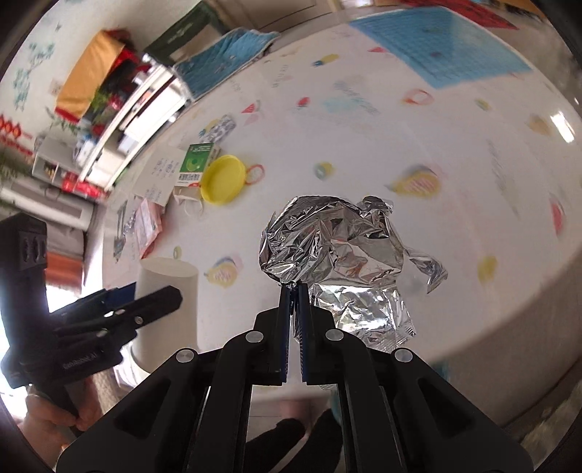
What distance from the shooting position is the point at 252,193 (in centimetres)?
33.3

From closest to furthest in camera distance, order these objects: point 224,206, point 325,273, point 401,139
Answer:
point 325,273
point 401,139
point 224,206

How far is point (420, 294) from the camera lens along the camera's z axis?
0.20 m

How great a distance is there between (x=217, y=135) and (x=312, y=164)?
23.8 cm

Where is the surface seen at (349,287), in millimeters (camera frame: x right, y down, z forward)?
(34, 31, 130)

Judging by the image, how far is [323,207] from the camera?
134 millimetres

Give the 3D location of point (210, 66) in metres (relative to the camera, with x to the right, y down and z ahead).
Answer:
(-0.380, -0.788, 0.760)

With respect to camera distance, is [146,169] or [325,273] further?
[146,169]

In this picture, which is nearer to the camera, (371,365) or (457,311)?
(371,365)

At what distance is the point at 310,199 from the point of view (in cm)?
13.7

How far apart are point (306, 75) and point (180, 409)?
1.583 ft

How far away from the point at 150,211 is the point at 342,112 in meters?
0.43

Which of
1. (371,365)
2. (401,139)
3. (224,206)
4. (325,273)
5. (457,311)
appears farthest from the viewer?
(224,206)

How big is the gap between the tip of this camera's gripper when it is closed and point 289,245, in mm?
32

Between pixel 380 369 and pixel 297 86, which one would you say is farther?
pixel 297 86

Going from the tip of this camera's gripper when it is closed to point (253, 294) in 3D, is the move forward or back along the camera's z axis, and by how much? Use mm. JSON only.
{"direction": "forward", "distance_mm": 163}

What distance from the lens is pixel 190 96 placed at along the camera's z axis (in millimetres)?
709

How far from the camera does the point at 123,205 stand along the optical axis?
55.9 cm

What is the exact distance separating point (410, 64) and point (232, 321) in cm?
52.4

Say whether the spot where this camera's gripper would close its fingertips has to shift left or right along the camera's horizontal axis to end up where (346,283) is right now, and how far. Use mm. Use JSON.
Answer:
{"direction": "right", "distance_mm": 31}

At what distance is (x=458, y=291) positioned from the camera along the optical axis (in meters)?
0.19

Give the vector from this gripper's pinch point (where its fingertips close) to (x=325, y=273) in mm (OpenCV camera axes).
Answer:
(18, -15, 1)

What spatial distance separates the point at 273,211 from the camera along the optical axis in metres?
0.31

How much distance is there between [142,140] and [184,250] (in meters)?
1.74

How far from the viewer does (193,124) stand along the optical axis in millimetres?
475

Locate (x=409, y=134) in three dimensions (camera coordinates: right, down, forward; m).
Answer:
(0.158, -0.139, 0.252)

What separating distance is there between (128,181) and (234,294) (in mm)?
601
